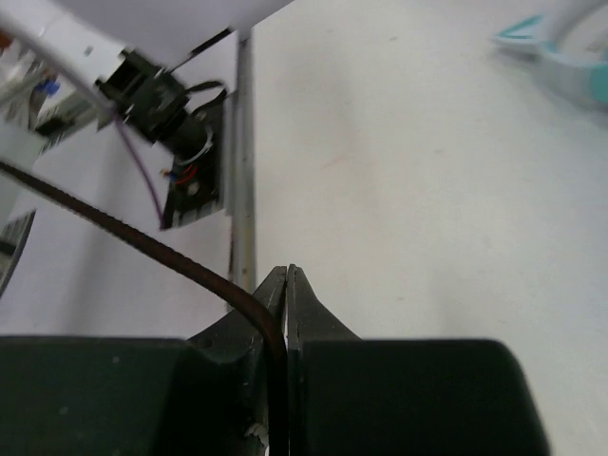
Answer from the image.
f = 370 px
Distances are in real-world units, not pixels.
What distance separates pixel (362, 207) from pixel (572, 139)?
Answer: approximately 17.6 centimetres
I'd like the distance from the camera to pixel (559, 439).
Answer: approximately 21.0 centimetres
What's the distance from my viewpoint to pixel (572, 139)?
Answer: approximately 28.8 centimetres
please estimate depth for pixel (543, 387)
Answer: approximately 22.4 centimetres
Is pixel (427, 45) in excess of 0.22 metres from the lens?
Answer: yes
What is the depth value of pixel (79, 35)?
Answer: approximately 41.0 centimetres
